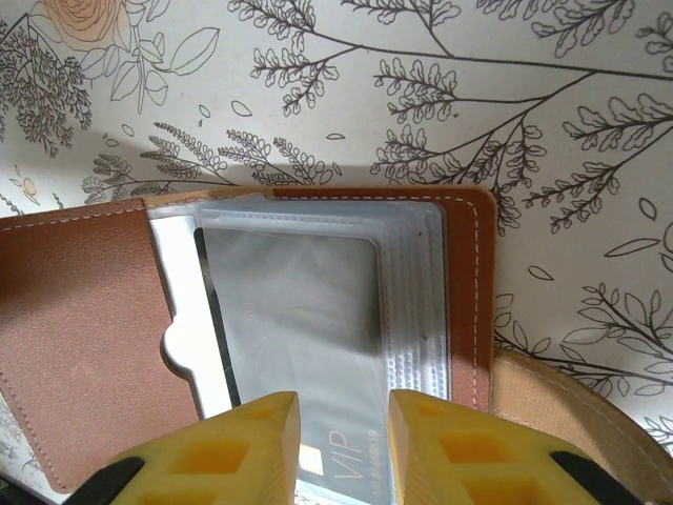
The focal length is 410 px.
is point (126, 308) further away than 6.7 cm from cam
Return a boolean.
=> True
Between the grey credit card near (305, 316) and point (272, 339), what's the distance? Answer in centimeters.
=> 1.5 cm or so.
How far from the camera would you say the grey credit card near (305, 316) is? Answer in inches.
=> It's 4.3 in away.
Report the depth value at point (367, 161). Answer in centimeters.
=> Looks like 10.2 cm.
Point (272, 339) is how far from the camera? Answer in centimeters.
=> Point (272, 339) sits about 11.8 cm away.
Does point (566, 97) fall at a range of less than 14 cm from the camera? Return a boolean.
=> True
